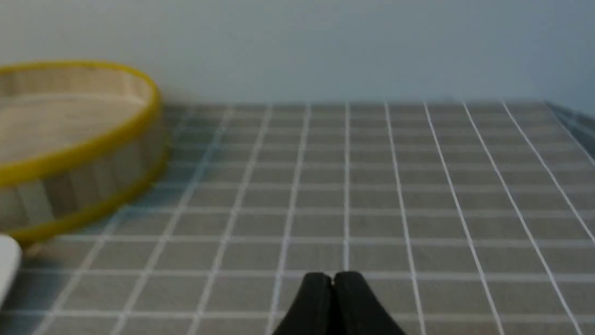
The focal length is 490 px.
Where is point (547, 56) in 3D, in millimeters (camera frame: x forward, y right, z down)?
(560, 288, -127)

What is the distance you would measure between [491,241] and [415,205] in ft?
0.228

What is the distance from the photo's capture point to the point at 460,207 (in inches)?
15.89

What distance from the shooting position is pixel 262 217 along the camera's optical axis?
1.329 ft

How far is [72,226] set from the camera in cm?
39.5

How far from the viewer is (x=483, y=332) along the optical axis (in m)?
0.291

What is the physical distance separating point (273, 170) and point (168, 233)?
0.403 feet

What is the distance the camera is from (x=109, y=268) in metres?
0.357

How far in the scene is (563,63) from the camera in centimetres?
56.3

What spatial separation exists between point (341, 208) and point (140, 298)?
0.563 feet

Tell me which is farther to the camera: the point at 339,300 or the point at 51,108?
the point at 51,108

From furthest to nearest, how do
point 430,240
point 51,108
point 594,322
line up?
point 51,108
point 430,240
point 594,322

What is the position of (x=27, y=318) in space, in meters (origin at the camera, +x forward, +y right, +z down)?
(0.318, -0.172, 0.097)

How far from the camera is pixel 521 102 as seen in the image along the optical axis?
0.582 metres

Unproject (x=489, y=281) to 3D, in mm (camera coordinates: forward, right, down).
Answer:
(329, 131, 78)

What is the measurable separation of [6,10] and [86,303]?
1.352ft

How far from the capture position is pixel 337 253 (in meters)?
0.362

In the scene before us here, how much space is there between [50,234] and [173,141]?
177mm

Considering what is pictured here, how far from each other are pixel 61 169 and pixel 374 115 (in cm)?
33.5

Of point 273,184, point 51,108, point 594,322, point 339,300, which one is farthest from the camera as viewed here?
point 51,108

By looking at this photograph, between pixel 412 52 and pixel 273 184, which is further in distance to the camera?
pixel 412 52

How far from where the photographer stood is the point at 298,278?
34.0 centimetres
